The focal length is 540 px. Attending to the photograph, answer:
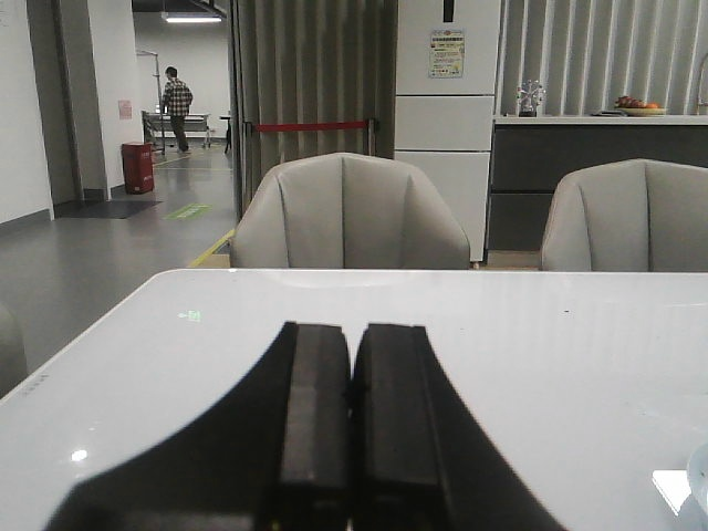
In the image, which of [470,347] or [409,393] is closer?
[409,393]

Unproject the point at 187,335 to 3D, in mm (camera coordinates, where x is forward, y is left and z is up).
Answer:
(664, 204, -116)

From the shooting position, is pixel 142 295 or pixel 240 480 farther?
pixel 142 295

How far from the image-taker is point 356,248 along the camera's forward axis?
119.2cm

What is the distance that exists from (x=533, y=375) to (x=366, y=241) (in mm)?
654

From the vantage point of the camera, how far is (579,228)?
3.441 ft

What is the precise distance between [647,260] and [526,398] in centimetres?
70.8

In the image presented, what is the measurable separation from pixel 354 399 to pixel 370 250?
108.7 cm

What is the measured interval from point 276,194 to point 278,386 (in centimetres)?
106.5

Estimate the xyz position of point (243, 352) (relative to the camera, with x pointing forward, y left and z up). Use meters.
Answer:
(0.620, 0.127, -0.127)

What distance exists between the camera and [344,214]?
1.20m

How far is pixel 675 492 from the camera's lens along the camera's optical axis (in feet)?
1.29

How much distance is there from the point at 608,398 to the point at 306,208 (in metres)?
0.76

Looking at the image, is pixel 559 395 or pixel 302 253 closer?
pixel 559 395

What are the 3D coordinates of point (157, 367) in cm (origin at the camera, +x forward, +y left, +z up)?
(58.6, 21.2, -13.6)

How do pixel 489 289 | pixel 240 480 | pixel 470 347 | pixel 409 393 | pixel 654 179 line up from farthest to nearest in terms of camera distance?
pixel 654 179, pixel 489 289, pixel 470 347, pixel 409 393, pixel 240 480

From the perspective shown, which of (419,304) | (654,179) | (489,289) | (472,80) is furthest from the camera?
(472,80)

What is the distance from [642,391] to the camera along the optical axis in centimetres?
53.4

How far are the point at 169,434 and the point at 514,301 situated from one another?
49.6 cm

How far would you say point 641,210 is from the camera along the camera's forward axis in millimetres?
1083

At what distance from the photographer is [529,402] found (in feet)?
1.69

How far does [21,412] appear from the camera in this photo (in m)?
0.50

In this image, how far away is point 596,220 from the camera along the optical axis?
106.6 centimetres
